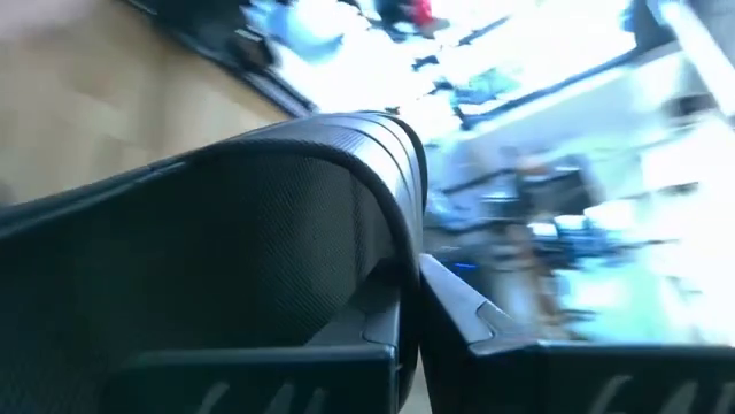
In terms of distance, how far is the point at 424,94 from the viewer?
3851mm

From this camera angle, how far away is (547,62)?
3.611 meters

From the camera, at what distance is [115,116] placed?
468 mm

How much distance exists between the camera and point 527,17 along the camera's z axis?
3499 mm

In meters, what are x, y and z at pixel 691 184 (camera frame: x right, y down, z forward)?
(2.806, -0.206, 3.245)

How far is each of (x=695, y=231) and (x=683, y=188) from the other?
1.289 feet

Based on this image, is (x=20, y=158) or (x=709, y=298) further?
(x=709, y=298)

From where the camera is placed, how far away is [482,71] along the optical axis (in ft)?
12.222

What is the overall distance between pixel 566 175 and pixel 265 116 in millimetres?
3495

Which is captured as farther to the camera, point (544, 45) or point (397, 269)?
point (544, 45)

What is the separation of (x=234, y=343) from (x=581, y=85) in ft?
13.899

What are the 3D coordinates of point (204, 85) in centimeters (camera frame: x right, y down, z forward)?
(-28.2, -20.4, 61.7)

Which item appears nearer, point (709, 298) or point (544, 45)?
point (709, 298)

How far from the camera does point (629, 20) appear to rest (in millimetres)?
3360

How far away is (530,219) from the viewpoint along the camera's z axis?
3.550 meters

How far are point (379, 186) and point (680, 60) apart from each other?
14.792 ft

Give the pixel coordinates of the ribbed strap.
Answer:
[397,168]

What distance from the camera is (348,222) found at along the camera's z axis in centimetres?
14.7
